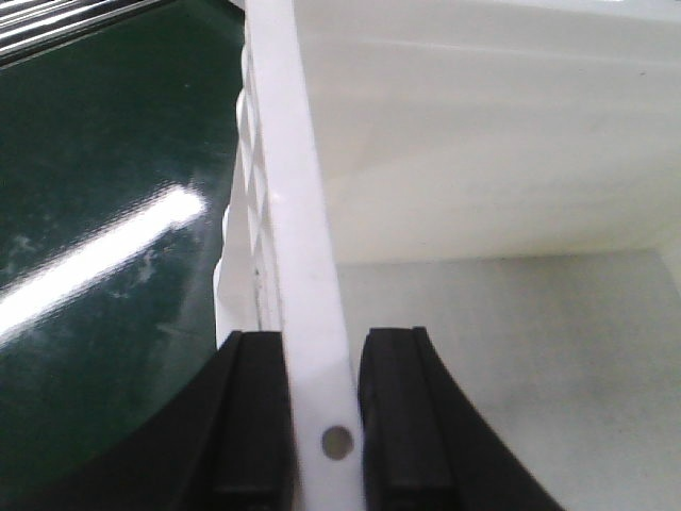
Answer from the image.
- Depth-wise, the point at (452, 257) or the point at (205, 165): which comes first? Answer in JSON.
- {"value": "point at (452, 257)"}
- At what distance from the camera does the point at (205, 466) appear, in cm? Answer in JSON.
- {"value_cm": 7.0}
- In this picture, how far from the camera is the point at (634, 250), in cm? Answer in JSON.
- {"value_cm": 42.5}
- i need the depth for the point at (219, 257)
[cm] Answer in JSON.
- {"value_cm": 41.3}
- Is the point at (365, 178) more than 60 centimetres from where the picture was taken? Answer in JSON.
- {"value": false}
